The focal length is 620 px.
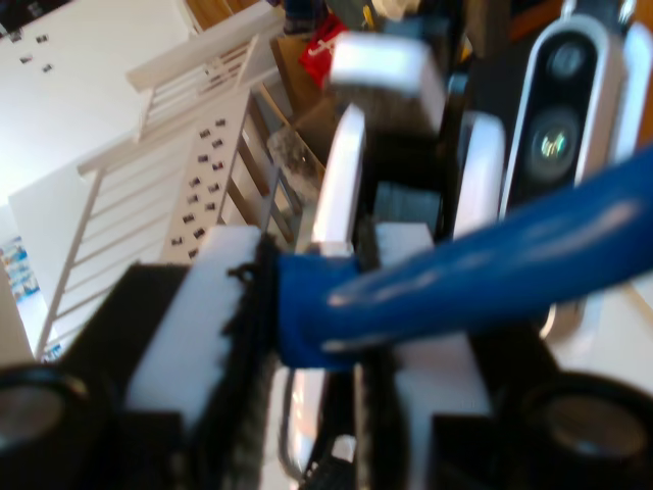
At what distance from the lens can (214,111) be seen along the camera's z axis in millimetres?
3964

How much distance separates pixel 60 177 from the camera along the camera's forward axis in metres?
3.736

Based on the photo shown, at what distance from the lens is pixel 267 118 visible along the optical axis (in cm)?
404.8

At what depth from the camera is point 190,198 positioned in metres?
3.931

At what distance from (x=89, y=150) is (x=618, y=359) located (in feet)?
10.616

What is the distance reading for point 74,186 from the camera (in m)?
3.793

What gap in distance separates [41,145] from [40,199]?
34.1 centimetres

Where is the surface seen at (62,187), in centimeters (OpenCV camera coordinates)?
(-163.0, -33.4, 376.3)

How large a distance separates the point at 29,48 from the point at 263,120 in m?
1.400

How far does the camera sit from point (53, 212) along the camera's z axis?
3787mm

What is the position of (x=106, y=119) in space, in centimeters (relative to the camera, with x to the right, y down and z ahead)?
(-131.9, -71.4, 363.2)

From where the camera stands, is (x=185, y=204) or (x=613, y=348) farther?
(x=185, y=204)

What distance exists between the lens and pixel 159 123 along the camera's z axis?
149.98 inches

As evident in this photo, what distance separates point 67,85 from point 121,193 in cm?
79.2

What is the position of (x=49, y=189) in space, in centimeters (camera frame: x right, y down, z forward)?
(-169.6, -31.9, 373.5)

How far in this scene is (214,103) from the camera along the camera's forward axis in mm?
3933

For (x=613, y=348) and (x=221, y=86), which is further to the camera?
(x=221, y=86)

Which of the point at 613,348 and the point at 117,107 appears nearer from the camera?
the point at 613,348

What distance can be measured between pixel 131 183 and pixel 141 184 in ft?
0.203

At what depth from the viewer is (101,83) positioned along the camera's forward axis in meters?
3.478

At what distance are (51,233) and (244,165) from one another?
1.246 m
